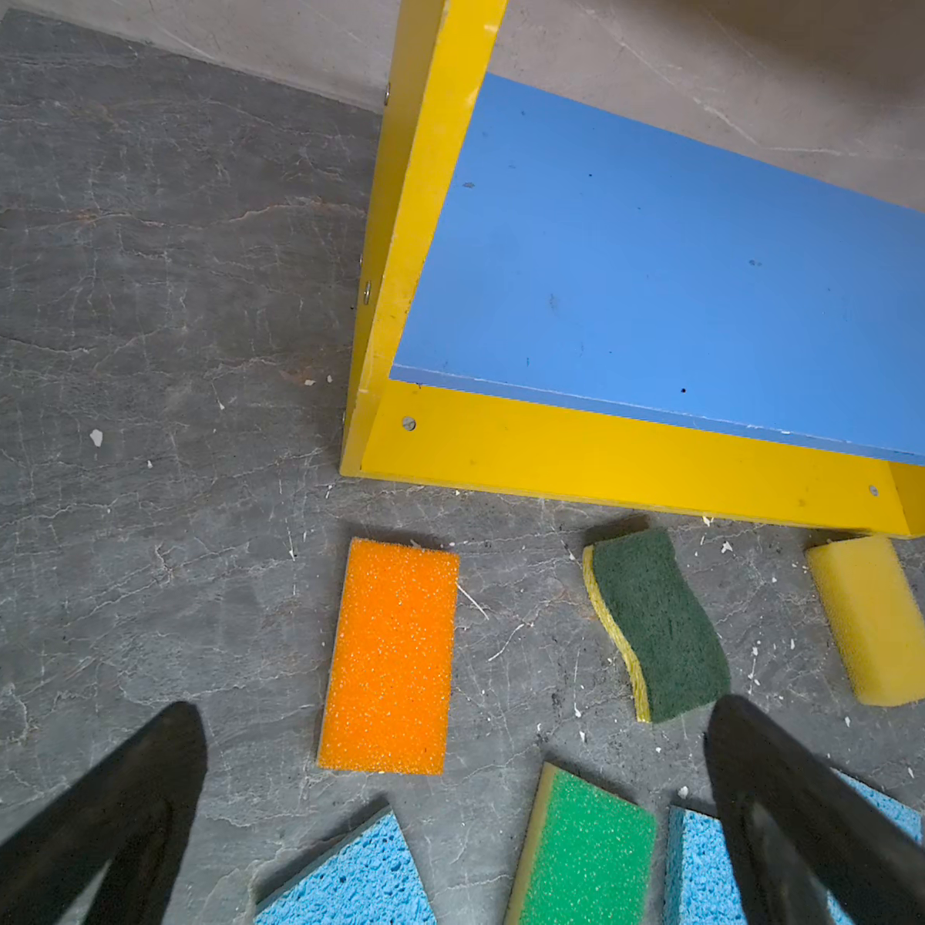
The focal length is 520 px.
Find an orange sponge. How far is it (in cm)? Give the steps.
Location: (392, 656)
Edges: (334, 652), (452, 668)
Span in the image = sqrt((452 - 334)^2 + (668 - 652)^2) = 119 px
Real span: about 6.8 cm
Depth = focal length * real span / span in the image = 520 * 6.8 / 119 = 29.7 cm
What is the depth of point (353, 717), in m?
0.28
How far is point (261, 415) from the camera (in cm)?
34.8
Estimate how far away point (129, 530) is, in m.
0.30
